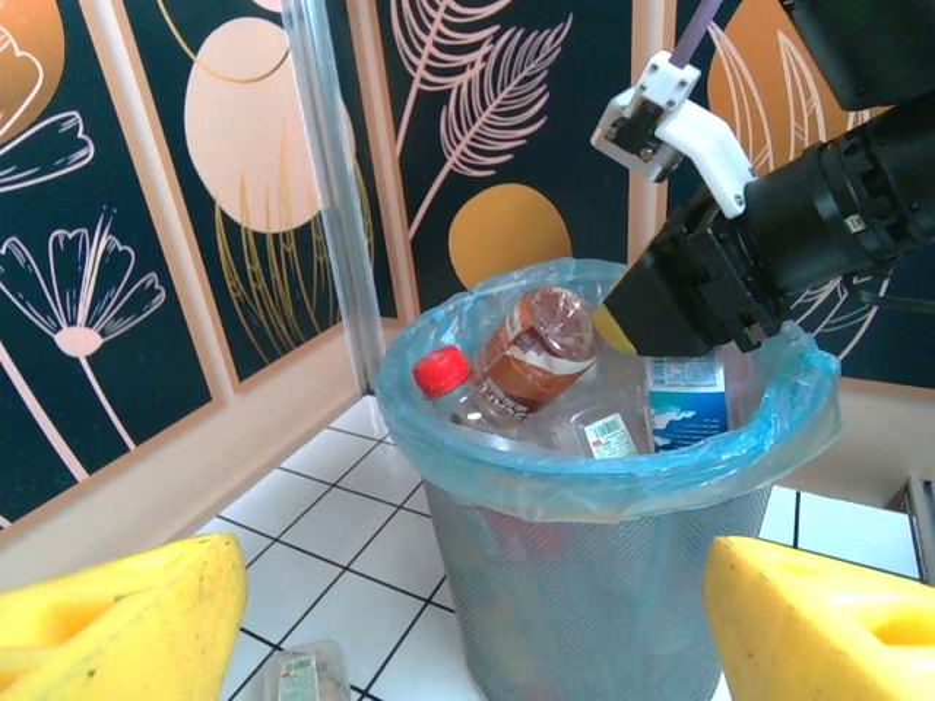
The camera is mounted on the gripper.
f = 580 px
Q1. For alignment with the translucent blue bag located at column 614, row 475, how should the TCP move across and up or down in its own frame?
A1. right by 64 millimetres, down by 90 millimetres

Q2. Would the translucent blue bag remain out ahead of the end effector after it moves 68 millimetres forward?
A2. yes

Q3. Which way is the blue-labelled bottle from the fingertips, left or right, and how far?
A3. right by 115 millimetres

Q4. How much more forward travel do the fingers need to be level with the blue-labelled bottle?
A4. about 195 millimetres

